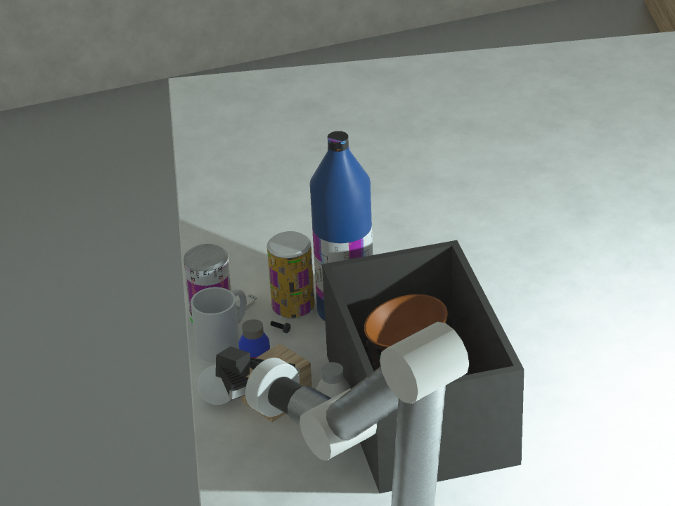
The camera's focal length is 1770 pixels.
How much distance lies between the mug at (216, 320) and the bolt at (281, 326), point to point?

0.4 ft.

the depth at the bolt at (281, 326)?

8.7 ft.

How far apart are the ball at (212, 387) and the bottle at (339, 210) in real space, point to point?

1.0 ft.

